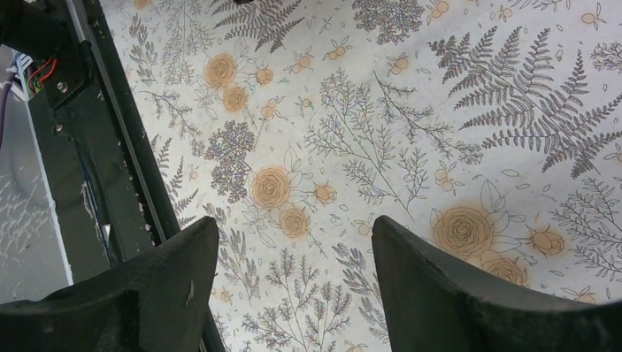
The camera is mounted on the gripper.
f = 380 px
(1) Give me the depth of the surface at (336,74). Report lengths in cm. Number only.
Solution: 36.3
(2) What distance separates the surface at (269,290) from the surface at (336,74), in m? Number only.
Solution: 0.210
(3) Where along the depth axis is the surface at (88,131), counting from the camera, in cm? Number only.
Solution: 46.6
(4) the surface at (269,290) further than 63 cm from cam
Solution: No.
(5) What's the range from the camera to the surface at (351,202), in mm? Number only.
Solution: 335
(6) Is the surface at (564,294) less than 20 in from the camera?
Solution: Yes.
